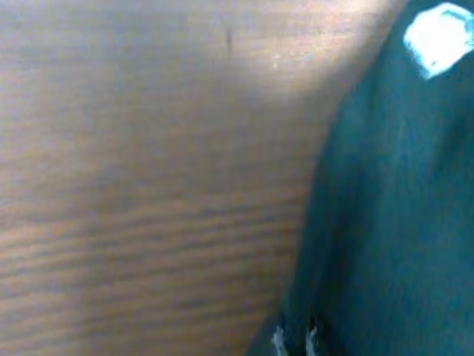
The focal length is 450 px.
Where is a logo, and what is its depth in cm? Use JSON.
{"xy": [440, 35], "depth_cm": 16.1}
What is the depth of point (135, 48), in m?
0.149
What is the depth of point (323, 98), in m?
0.153
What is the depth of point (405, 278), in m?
0.139
